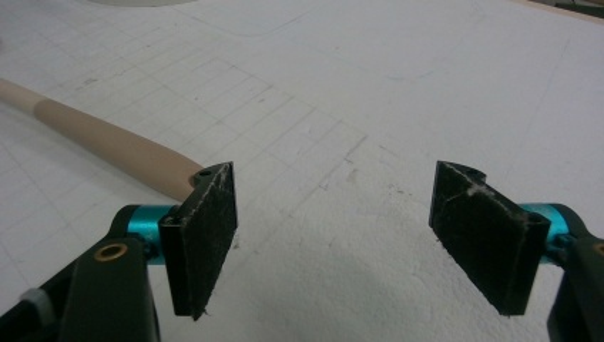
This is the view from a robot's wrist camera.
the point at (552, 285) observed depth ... 5.1 inches
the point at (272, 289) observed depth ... 5.0 inches
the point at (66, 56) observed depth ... 9.5 inches
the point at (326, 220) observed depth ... 5.8 inches
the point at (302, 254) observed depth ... 5.4 inches
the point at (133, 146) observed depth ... 6.4 inches
